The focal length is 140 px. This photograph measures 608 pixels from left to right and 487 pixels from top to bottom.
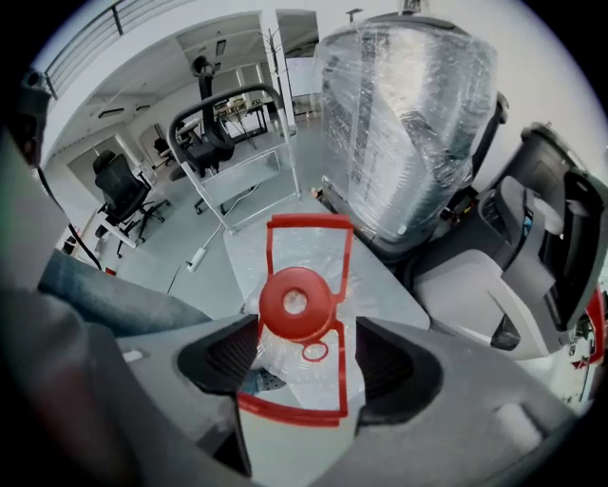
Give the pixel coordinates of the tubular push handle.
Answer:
(256, 88)

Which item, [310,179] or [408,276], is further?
[310,179]

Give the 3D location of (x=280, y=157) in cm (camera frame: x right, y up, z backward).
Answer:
(-14.4, 50.2, -72.8)

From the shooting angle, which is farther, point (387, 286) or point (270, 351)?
point (387, 286)

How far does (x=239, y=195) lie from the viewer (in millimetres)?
1186

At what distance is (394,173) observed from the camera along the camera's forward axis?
0.454 meters

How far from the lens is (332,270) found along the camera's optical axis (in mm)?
646

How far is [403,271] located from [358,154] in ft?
1.900

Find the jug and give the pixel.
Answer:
(295, 304)

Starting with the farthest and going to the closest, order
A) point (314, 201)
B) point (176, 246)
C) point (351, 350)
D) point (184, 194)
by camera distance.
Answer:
1. point (184, 194)
2. point (176, 246)
3. point (314, 201)
4. point (351, 350)

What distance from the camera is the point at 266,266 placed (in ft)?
2.231

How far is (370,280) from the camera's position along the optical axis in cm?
61.1

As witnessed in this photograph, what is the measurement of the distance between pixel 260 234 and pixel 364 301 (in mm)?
613

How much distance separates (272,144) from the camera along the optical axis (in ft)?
5.069

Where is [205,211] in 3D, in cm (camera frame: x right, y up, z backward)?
(-92.7, 32.2, -115.1)

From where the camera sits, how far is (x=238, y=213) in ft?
3.564

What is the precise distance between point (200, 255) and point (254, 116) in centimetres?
268.1

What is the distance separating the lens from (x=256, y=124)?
2.044 meters

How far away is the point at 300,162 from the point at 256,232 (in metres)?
0.951
